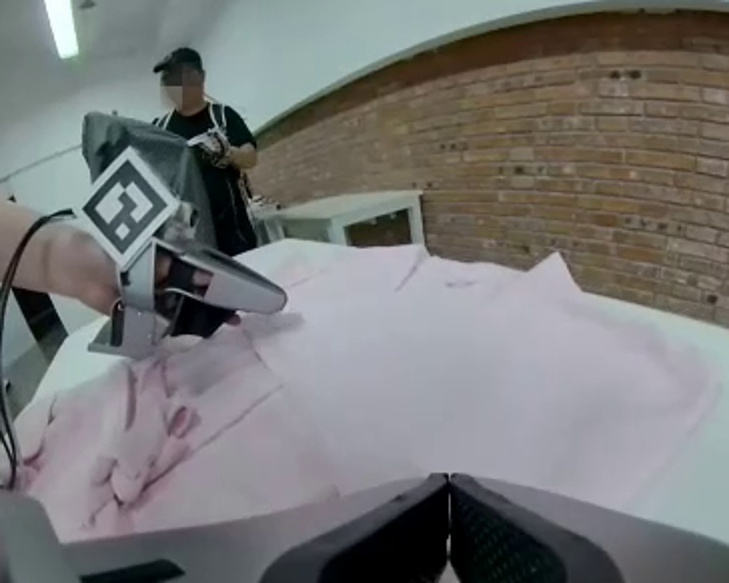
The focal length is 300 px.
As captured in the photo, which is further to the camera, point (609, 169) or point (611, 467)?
point (609, 169)

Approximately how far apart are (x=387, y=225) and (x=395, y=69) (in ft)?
2.852

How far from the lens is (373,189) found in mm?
1885

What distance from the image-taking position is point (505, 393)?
0.168m

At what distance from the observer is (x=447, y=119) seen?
130.5cm

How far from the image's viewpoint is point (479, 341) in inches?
8.89

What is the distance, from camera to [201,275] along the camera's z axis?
0.253m

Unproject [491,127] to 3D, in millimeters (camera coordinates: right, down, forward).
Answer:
(503, -723, 1150)

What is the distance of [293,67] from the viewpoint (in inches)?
73.04

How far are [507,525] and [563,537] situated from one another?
0.056 ft

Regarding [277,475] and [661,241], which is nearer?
[277,475]

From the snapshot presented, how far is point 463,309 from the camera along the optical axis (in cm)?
28.3

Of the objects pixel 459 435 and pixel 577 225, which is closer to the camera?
pixel 459 435

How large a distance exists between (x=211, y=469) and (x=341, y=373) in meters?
0.113

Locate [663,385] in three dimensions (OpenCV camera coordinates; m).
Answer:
(0.183, 0.055, 0.122)

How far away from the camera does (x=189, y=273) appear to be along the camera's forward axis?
9.82 inches

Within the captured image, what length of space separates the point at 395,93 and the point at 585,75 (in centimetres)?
95.4
